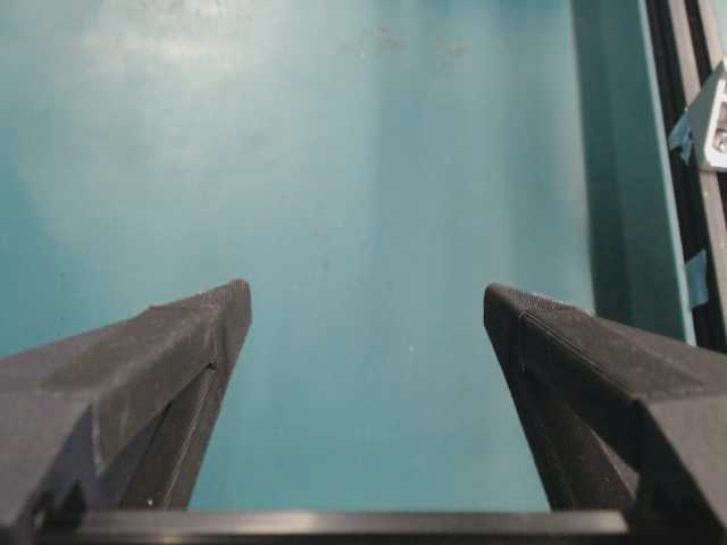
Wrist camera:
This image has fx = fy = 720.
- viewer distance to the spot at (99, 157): 28.7 cm
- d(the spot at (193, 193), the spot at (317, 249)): 5.4 cm
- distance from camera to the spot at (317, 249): 27.2 cm
